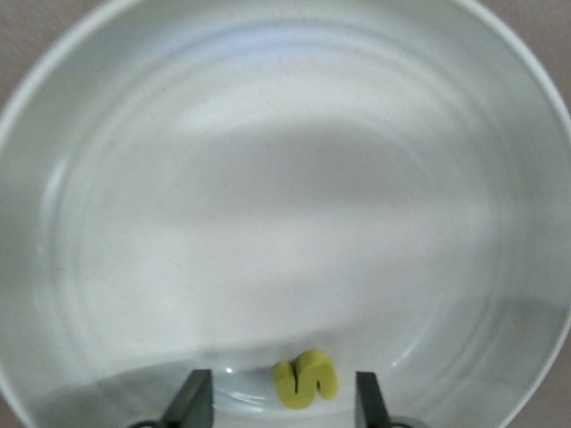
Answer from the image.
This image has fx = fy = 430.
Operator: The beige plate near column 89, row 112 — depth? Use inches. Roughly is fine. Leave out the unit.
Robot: 5
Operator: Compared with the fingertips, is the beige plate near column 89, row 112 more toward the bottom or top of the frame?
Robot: top
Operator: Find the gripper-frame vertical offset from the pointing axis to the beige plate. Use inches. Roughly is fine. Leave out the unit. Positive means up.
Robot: +4
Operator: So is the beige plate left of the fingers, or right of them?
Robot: left
